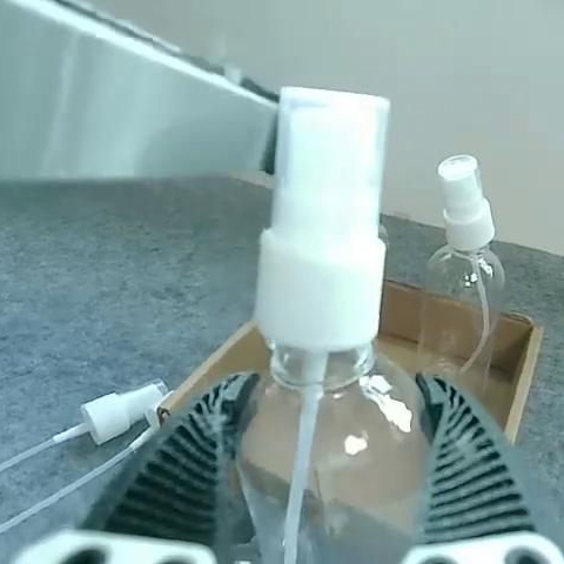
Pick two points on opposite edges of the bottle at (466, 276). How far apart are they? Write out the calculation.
Actual size ~ 4.0 cm
Opposite edges: (425, 271), (503, 281)
Apparent size = sqrt((503 - 425)**2 + (281 - 271)**2) = 79 px
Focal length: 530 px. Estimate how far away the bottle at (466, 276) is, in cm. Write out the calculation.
Distance from the camera = focal length * actual size / apparent size = 530 * 4.0 / 79 = 26.8 cm
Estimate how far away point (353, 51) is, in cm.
45.6
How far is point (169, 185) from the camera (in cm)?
55.7
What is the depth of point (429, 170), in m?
0.48
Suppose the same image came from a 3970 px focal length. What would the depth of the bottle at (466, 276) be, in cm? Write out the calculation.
Distance from the camera = focal length * actual size / apparent size = 3970 * 4.0 / 79 = 201.0 cm
